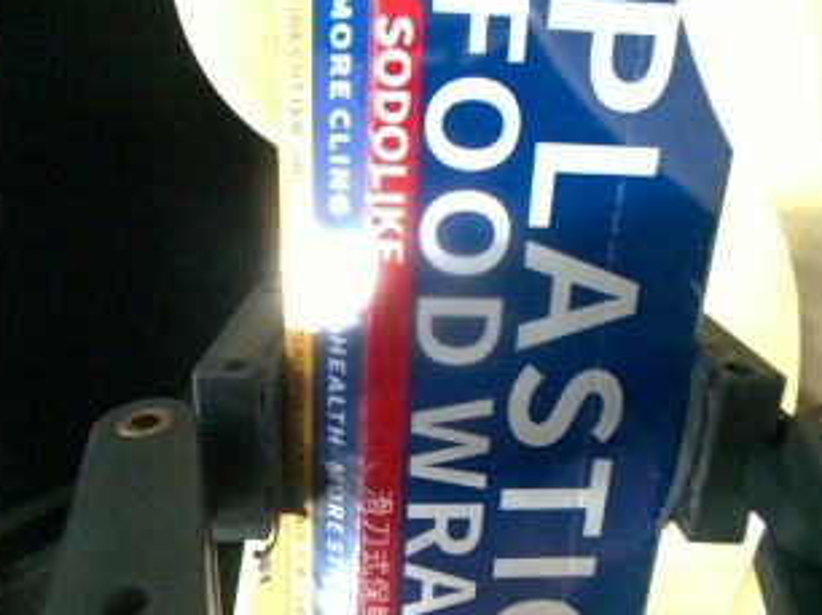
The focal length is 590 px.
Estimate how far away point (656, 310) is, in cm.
7.7
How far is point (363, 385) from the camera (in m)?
0.079
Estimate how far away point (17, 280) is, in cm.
76.7
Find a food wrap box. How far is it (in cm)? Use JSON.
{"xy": [506, 146], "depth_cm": 6.9}
